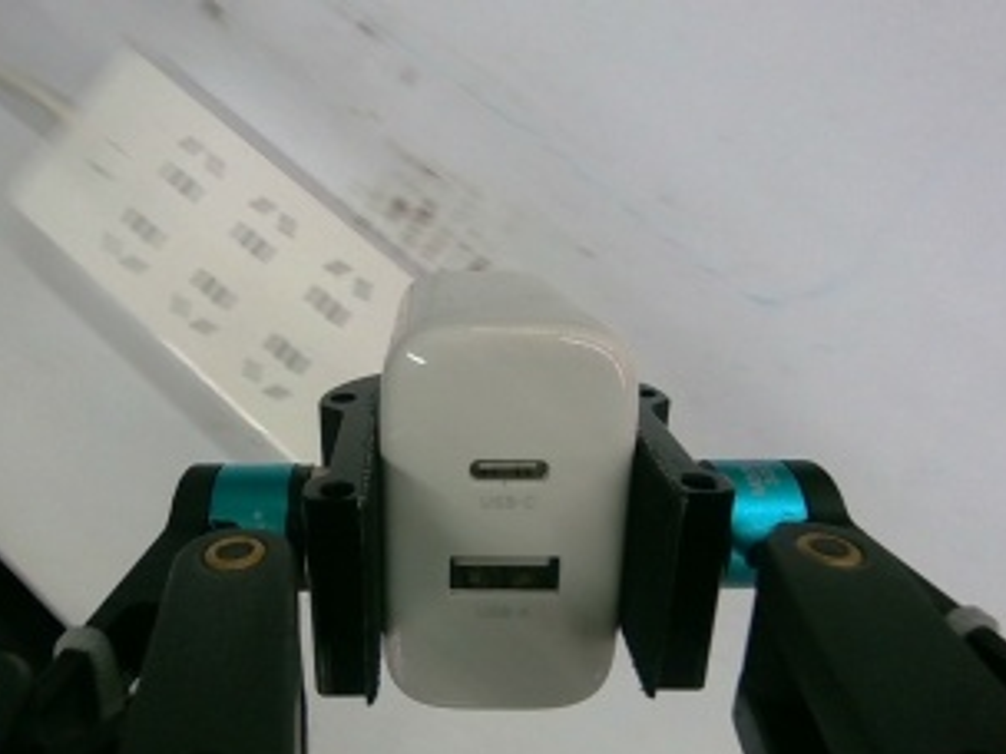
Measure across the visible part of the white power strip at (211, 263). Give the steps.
Physical span ≈ 8.9 cm
Edges: (149, 337), (290, 170)
Apparent span = √((290 − 149)² + (337 − 170)²) = 219 px
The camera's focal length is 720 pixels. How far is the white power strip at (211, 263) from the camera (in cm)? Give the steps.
Depth = focal length × physical span / apparent span = 720 × 8.9 / 219 = 29.3 cm
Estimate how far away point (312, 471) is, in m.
0.09
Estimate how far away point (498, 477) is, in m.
0.09
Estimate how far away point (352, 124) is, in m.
0.32
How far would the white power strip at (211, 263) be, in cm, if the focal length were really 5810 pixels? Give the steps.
Depth = focal length × physical span / apparent span = 5810 × 8.9 / 219 = 236.1 cm
